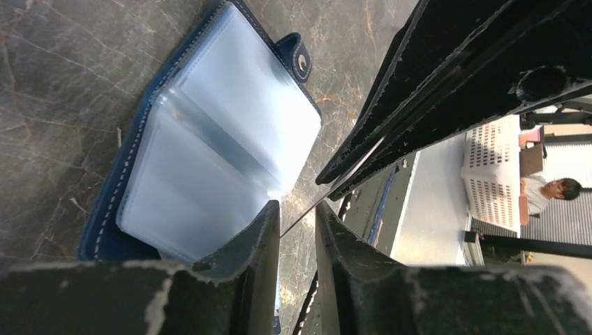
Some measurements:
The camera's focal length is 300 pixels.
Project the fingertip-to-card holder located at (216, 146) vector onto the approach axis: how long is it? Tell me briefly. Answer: About 28 millimeters, forward only.
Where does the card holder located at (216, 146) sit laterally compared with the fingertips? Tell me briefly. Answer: Close to 41 millimeters left.
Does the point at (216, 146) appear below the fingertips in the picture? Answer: No.
